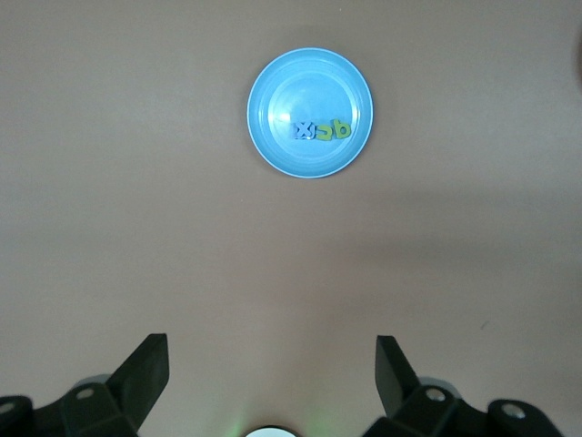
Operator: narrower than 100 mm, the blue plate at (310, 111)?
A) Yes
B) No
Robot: B
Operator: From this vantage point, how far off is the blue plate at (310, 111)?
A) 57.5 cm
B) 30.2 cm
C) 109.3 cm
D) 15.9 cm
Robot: A
